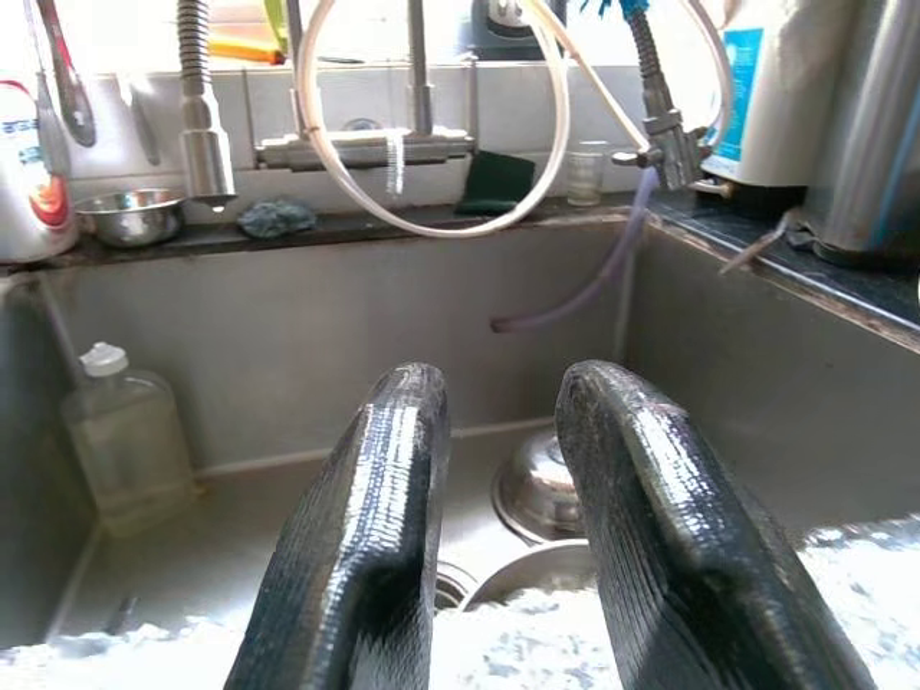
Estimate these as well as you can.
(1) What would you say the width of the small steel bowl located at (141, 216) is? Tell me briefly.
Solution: 3.2 in wide.
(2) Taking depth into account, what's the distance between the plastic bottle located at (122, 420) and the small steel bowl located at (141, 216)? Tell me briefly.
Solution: About 6.5 in apart.
